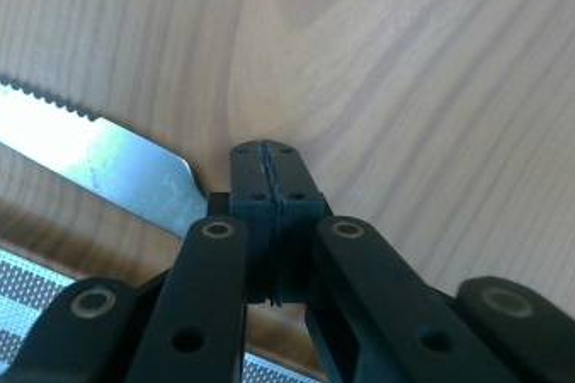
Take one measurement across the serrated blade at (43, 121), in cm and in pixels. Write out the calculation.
Actual size ≈ 1.7 cm
Opposite edges: (26, 155), (53, 103)
Apparent size = √((53 − 26)² + (155 − 103)²) = 59 px
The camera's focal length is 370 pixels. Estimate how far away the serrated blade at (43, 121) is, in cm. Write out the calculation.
Distance = focal length × actual size ÷ apparent size = 370 × 1.7 ÷ 59 = 10.7 cm
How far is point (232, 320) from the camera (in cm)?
5.1
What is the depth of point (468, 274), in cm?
11.6
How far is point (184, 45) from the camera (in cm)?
10.1
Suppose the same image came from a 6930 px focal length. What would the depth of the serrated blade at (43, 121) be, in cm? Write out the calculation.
Distance = focal length × actual size ÷ apparent size = 6930 × 1.7 ÷ 59 = 199.7 cm
